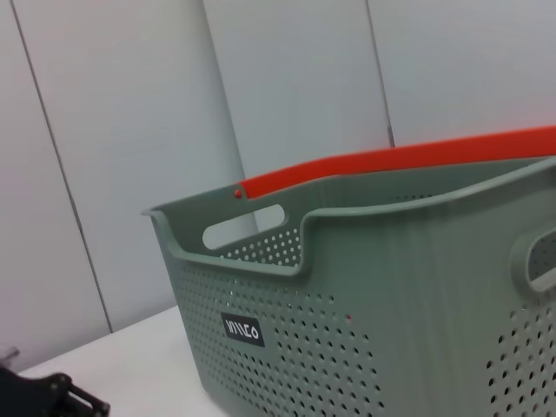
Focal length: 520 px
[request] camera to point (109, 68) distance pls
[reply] I'd estimate 0.809 meters.
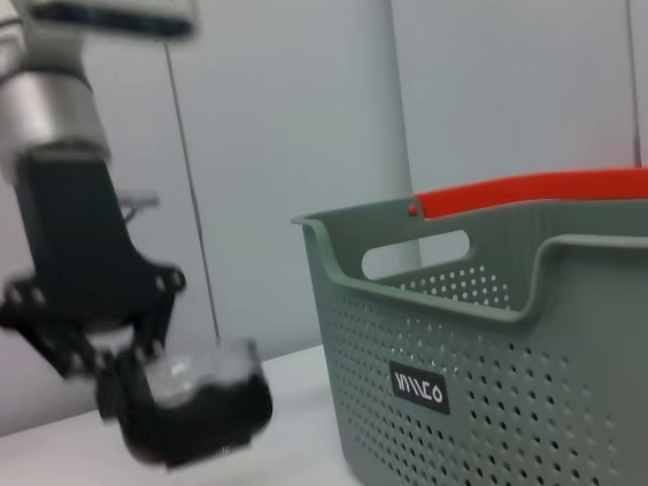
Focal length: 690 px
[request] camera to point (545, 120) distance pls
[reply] I'd estimate 0.621 meters.
